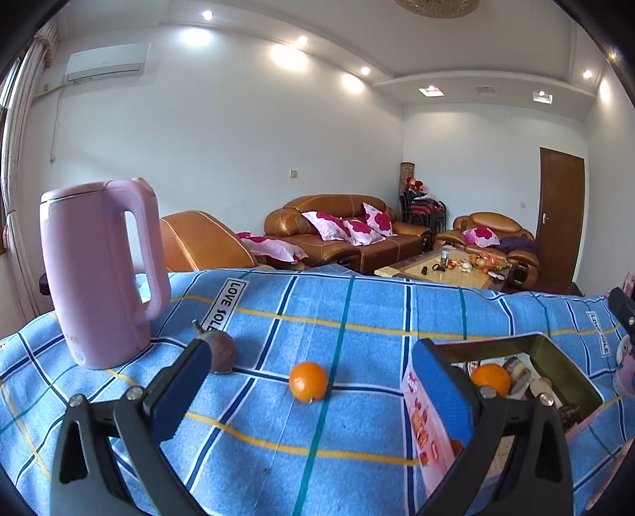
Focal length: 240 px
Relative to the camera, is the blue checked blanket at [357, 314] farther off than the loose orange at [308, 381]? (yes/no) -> yes
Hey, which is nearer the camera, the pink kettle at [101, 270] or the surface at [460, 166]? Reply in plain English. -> Closer: the pink kettle at [101, 270]
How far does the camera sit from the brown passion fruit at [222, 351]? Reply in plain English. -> About 0.2 m from the camera.
